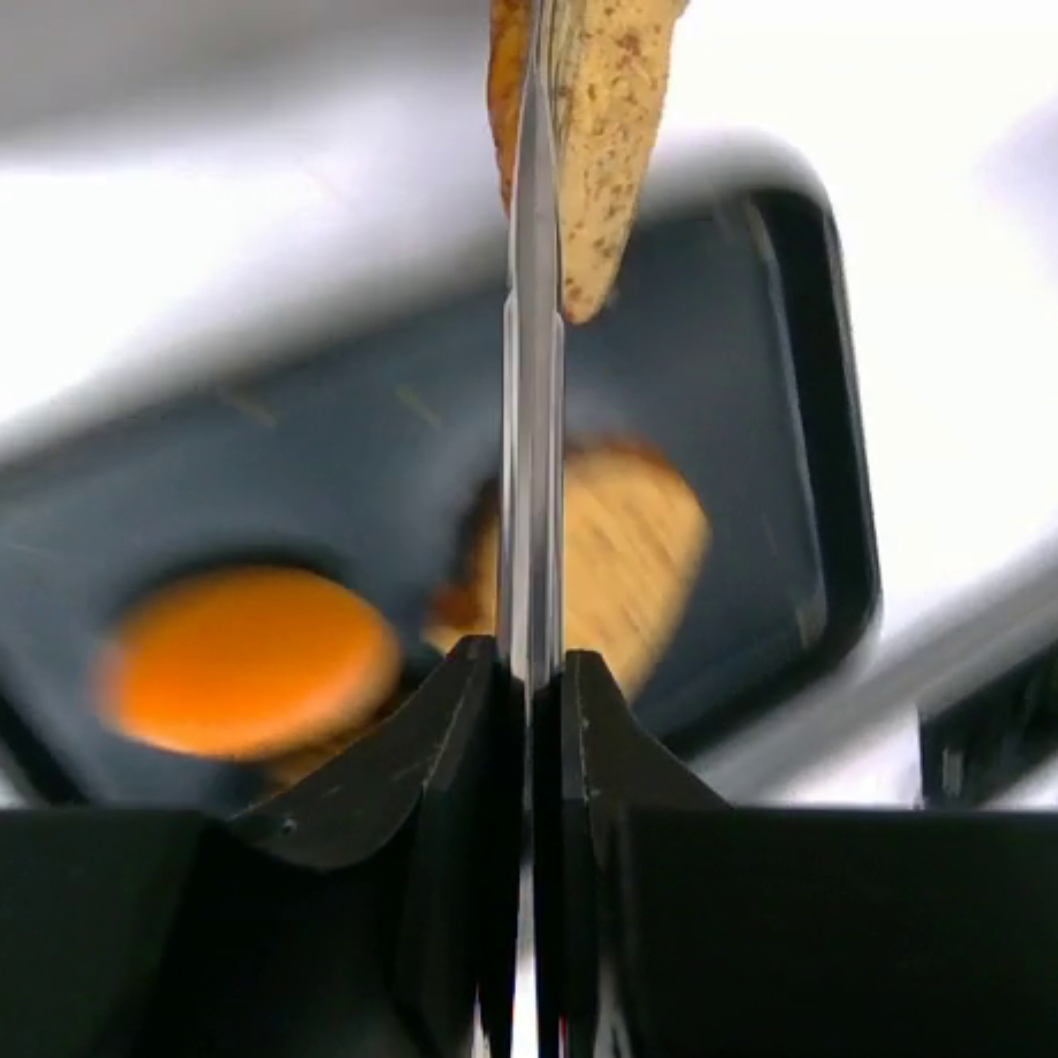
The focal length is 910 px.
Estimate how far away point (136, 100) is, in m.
0.243
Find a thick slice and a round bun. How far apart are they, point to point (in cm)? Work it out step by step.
Thick slice: at (635, 539), depth ≈ 35.1 cm
Round bun: at (247, 661), depth ≈ 28.1 cm
Gap in the image plane ≈ 13.2 cm
Depth gap = 35.1 − 28.1 = 7.0 cm
Distance = √(gap in the image plane² + depth gap²) = √(13.2² + 7.0²) = 14.9 cm
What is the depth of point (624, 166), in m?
0.206
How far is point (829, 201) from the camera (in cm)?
36.8
